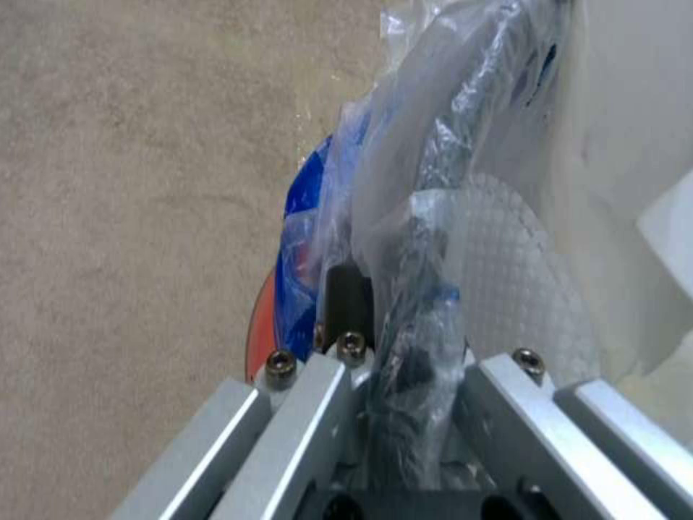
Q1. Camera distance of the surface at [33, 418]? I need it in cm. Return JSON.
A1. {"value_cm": 35}

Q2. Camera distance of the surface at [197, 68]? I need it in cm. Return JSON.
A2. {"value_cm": 53}

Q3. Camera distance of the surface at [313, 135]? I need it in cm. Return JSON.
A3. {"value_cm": 60}

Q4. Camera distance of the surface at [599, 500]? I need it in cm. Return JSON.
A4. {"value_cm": 6}

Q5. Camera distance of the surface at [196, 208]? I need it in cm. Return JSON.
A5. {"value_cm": 47}

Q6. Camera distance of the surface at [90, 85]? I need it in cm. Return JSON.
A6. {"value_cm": 46}

